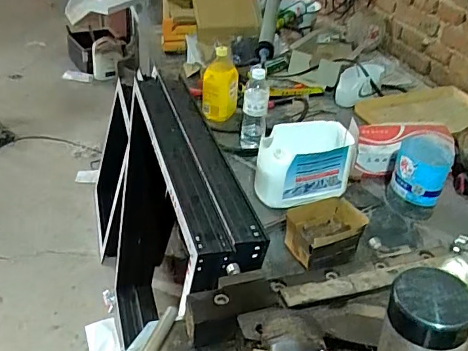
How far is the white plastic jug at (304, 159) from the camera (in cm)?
102.1
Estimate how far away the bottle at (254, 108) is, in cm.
115.4
